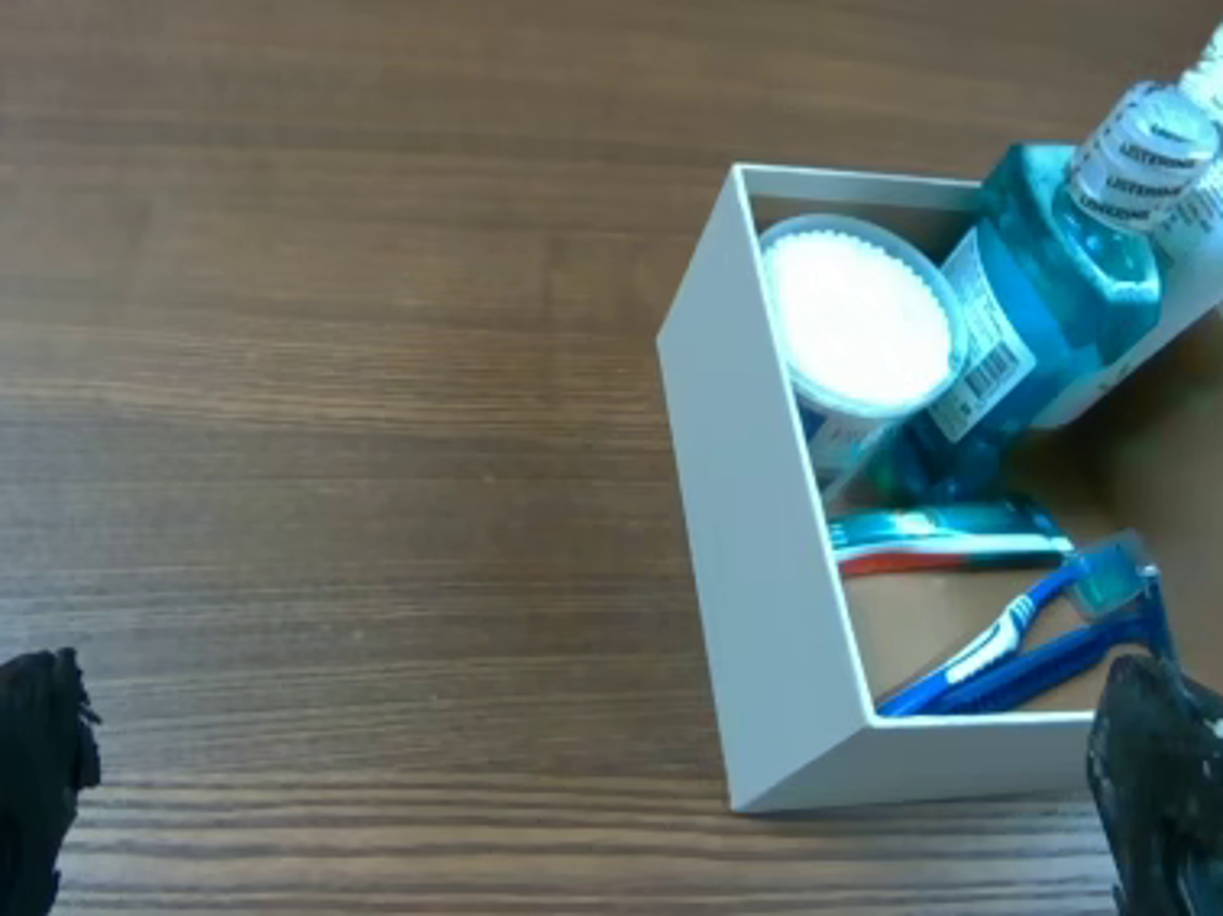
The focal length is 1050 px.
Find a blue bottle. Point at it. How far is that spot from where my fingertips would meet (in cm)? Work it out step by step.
Where the fingertips would meet: pixel (580, 709), depth ≈ 9.5 cm
Blue bottle: pixel (1049, 267), depth ≈ 32.3 cm
Forward = object depth − fingertip depth = 32.3 − 9.5 = 22.8 cm
Right of the fingertips ≈ 14.3 cm
Down from the fingertips ≈ -5.5 cm
Total distance = √(forward² + right² + down²) = √(22.8² + 14.3² + (-5.5)²) = 27.5 cm
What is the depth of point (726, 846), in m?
0.321
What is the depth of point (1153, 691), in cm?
8.6
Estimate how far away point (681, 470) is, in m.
0.394
